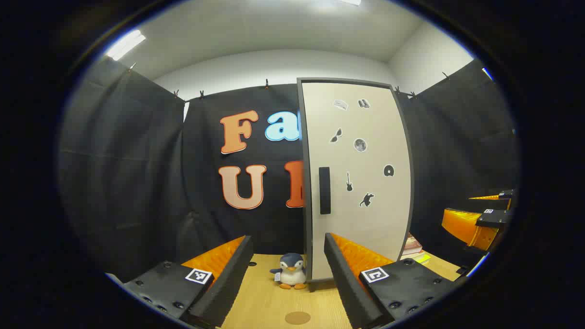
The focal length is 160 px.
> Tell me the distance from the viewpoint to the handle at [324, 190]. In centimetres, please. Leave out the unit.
42.3
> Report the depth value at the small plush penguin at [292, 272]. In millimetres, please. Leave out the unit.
490
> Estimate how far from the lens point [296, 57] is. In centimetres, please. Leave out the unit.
161.1
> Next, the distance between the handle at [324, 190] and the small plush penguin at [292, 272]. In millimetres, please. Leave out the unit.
435
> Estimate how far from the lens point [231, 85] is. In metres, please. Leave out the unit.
1.196
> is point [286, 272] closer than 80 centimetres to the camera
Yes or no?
Yes.
